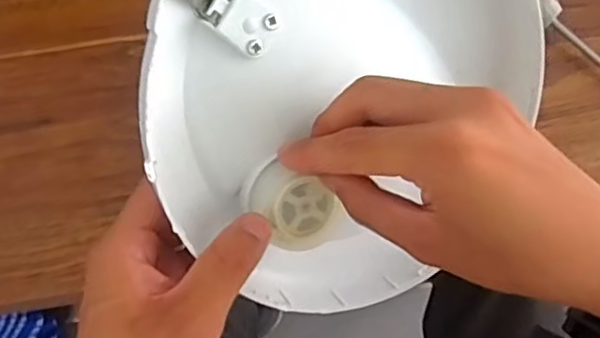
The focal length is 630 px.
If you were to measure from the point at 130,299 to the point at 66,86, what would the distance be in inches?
9.01

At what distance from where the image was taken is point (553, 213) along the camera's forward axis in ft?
0.747

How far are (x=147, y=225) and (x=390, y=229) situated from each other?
0.346 feet

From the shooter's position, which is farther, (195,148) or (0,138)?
(0,138)

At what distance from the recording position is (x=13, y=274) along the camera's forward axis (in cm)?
39.4

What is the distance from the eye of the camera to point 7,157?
418 millimetres

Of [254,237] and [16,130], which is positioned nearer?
[254,237]

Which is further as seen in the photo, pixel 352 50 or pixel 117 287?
pixel 352 50

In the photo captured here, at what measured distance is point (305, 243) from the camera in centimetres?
29.3

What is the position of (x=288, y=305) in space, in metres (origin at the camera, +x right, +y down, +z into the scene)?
(-0.006, 0.065, 0.300)

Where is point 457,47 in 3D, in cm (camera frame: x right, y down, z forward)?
(8.4, -6.5, 33.5)

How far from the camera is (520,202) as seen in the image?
226 millimetres

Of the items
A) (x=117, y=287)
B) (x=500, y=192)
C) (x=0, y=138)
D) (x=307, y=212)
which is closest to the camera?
(x=500, y=192)

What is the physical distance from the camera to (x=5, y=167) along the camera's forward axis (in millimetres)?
415

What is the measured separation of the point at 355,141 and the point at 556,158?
7.6 cm

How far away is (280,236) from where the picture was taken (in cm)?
28.7

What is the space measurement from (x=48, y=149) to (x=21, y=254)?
71 millimetres

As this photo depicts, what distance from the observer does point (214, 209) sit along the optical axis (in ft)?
0.970

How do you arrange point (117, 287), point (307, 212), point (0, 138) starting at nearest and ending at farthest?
1. point (117, 287)
2. point (307, 212)
3. point (0, 138)

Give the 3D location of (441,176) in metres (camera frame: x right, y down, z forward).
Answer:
(0.051, 0.003, 0.227)

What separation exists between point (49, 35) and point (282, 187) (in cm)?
26.2

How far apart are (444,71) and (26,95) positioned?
0.934 feet

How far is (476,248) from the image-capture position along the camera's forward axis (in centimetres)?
23.4
